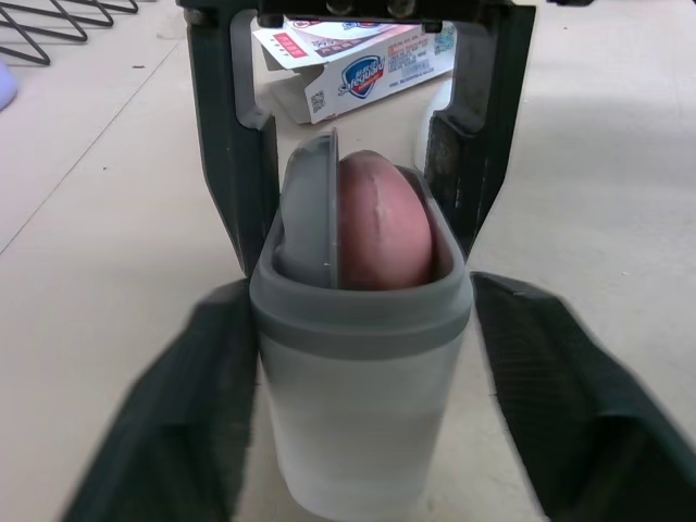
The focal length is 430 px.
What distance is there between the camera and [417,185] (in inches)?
3.97

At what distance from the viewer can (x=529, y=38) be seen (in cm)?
9.2

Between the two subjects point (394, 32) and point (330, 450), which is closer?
point (330, 450)

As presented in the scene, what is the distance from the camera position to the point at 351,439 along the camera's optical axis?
0.286 feet

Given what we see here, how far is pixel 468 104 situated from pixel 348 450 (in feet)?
0.282

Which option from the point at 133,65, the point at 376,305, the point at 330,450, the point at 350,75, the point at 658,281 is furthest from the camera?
the point at 133,65

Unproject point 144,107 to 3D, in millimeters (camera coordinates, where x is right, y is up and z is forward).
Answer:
(-132, 98, 271)

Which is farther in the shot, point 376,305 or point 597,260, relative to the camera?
point 597,260

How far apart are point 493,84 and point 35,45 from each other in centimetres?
37.3

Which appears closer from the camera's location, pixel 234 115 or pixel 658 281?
pixel 234 115

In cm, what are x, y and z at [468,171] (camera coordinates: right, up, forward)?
(2.8, 2.1, 10.2)

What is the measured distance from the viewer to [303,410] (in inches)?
3.36

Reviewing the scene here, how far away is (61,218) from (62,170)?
0.041 meters

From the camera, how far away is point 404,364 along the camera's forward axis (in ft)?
0.248

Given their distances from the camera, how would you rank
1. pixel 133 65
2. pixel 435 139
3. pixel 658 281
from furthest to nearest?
pixel 133 65, pixel 658 281, pixel 435 139

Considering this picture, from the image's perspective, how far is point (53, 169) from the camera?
244 mm

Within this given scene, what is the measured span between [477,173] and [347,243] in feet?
0.135

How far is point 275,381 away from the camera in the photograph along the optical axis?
86 millimetres

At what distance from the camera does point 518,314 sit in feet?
0.260

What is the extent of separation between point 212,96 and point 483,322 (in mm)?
77

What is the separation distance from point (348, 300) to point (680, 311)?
0.158m

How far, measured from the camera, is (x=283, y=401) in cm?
8.8

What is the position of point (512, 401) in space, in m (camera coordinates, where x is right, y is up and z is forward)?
(0.032, -0.028, 0.083)
